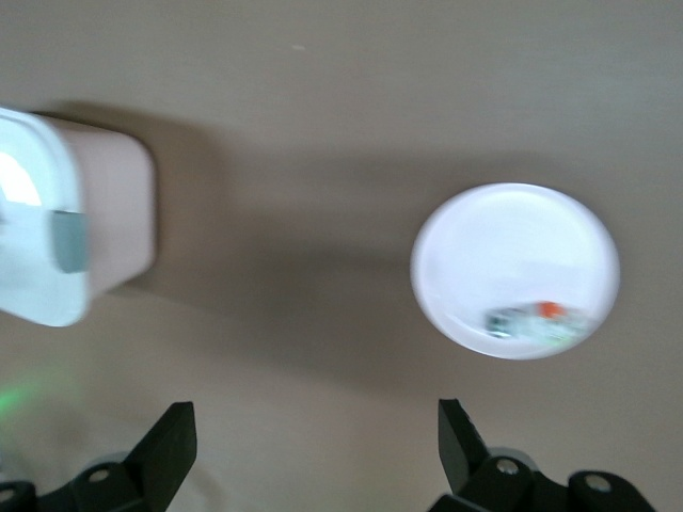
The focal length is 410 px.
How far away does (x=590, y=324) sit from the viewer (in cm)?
41.5

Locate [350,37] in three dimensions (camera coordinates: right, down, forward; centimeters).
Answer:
(0.7, -22.3, 41.7)

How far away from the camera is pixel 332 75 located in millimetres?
434

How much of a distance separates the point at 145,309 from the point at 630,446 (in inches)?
25.63

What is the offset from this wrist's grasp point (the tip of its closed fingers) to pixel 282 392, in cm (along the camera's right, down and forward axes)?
(-7.6, 13.0, 41.8)

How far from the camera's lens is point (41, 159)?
0.397 meters

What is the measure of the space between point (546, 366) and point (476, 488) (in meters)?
0.400

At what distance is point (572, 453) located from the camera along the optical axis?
1.512 feet

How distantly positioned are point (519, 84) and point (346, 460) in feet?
1.682

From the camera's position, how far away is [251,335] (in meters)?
0.572

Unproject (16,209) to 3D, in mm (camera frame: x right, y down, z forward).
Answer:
(-347, -51, 434)

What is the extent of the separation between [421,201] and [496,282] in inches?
4.58

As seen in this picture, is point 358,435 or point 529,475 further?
point 358,435

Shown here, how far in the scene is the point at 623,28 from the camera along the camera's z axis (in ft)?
1.119

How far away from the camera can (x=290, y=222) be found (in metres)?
0.501

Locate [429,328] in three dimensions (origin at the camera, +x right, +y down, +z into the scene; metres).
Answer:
(0.099, 0.081, 0.478)

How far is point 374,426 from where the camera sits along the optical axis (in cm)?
54.4

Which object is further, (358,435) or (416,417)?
(358,435)

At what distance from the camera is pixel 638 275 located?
1.274 feet

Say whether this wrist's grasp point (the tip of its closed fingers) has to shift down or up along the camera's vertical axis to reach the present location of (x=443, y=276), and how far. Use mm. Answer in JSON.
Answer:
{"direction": "up", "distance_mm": 39}

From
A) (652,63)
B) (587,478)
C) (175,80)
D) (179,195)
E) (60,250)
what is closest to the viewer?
(587,478)

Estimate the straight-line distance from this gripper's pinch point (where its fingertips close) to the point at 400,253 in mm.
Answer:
316

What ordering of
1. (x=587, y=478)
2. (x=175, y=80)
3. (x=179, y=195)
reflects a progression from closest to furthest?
(x=587, y=478)
(x=175, y=80)
(x=179, y=195)

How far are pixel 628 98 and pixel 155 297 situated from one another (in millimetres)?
621

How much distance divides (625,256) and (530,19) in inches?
9.22

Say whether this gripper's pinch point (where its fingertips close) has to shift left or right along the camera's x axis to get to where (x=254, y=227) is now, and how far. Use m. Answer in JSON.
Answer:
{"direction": "left", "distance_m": 0.102}

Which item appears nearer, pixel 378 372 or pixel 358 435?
pixel 378 372
